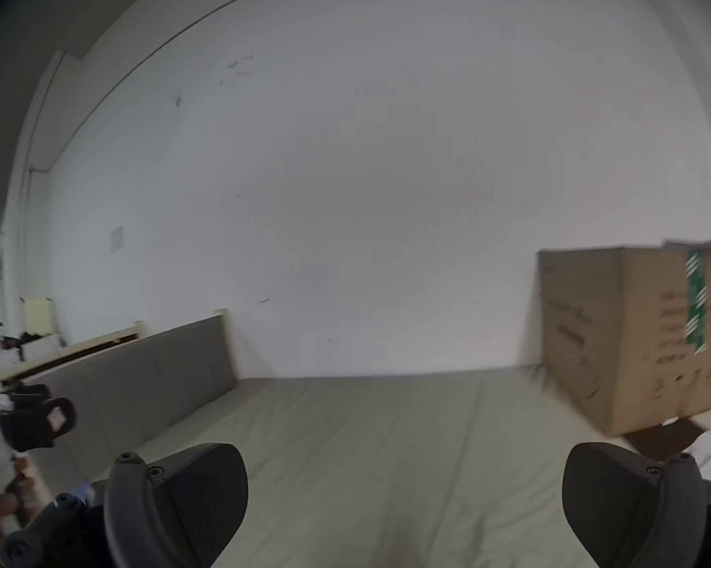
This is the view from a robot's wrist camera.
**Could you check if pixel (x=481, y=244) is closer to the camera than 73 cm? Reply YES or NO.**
NO

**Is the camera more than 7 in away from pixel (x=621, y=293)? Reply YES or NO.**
YES

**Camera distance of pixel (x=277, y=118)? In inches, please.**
about 50.6 in

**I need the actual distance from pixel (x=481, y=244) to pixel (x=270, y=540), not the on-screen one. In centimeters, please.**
about 117.1 cm

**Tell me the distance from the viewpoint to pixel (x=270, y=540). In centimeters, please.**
about 38.5 cm

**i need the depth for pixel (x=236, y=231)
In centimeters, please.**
about 138.4 cm

